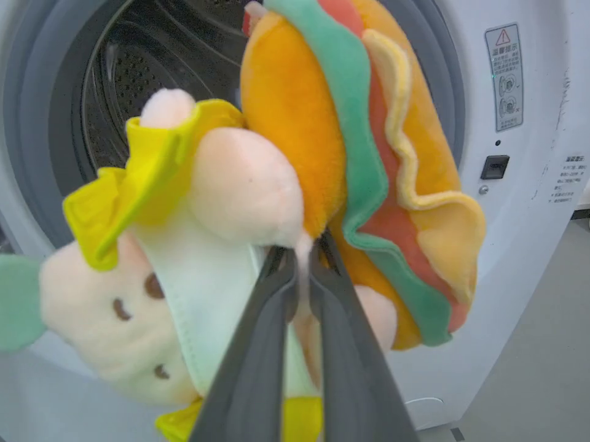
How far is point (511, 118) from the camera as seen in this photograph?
0.772 ft

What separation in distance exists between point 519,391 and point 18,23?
833 mm

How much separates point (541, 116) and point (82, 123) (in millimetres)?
392

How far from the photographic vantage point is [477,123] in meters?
0.234

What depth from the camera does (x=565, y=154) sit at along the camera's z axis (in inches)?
9.37

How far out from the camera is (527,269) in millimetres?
307

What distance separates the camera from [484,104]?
0.226 meters

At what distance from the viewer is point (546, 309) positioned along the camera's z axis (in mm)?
710

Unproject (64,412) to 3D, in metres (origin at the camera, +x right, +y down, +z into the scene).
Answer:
(-0.239, 0.199, 0.316)

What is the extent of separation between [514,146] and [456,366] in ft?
0.971

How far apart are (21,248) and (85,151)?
0.096 m

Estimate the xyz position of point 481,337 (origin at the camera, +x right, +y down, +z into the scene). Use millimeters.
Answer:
(231, 146, 362)

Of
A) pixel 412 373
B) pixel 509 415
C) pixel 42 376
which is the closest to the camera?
pixel 42 376

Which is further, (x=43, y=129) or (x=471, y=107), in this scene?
(x=471, y=107)

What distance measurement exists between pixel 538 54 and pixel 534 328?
27.81 inches

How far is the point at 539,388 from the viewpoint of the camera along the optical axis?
21.74 inches

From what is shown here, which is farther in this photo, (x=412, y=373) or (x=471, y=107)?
(x=412, y=373)

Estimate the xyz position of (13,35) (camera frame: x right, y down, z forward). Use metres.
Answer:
(-0.162, -0.107, 0.169)

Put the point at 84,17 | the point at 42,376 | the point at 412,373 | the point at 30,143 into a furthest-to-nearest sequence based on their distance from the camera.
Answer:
the point at 412,373 > the point at 42,376 > the point at 30,143 > the point at 84,17

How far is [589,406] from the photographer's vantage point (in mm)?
516

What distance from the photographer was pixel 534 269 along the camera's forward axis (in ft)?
1.014

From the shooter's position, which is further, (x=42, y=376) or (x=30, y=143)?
(x=42, y=376)

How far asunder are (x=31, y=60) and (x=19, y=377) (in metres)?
0.280
